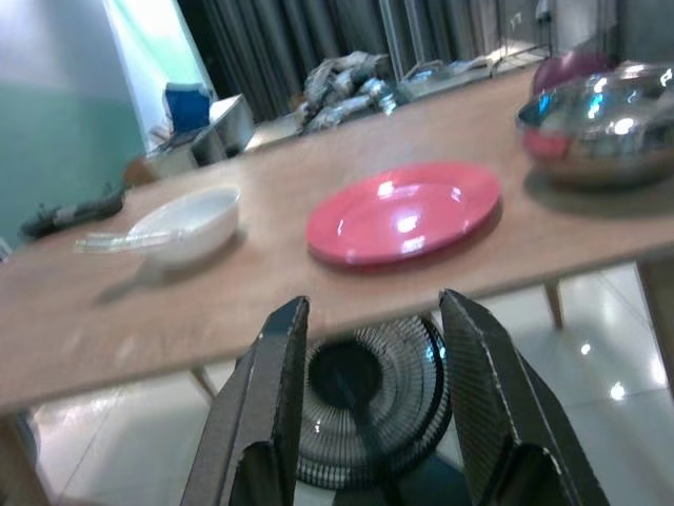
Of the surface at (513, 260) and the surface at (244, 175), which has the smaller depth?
The surface at (513, 260).
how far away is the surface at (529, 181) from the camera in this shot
42.6 cm.
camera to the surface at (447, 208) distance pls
43.7 cm.
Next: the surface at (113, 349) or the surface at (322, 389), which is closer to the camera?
The surface at (113, 349).
